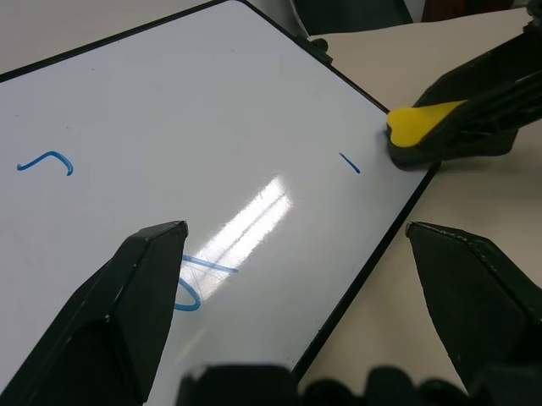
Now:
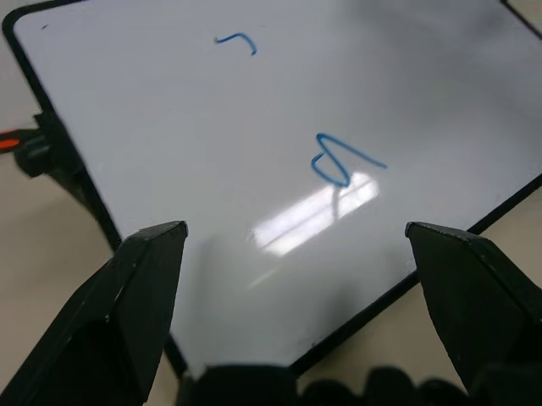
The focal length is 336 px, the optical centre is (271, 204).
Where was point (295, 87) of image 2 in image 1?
[117, 198]
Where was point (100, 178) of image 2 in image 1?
out of view
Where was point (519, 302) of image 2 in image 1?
on the gripper
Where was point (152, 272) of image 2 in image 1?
on the gripper
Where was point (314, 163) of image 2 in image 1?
hidden
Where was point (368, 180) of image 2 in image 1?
[212, 284]
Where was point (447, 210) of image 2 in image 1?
[298, 292]
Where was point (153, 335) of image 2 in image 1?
on the gripper
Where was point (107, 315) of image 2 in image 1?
on the gripper
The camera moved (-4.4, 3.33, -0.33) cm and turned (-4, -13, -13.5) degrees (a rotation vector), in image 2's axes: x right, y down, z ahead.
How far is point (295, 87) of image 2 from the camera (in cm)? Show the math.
Same point in image 1: (117, 198)
Lens distortion: small
Without the rotation = (117, 198) rotated by (4, 13, 13.5) degrees = (208, 151)
Shift in x = 208 - 295 = -87 px
Pixels from centre = 208 - 271 = -63 px
Depth = (focal length × move right - pixels from centre × move ahead) / shift = (336 × (-4.4) - (-63) × (-0.33)) / (-87) = (-1478.4 - 20.79) / (-87) = -1499.19 / (-87) = 17.2 cm
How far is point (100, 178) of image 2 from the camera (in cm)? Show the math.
Same point in image 1: out of view, so can't triangulate
Depth by eye ≈ 13.5 cm
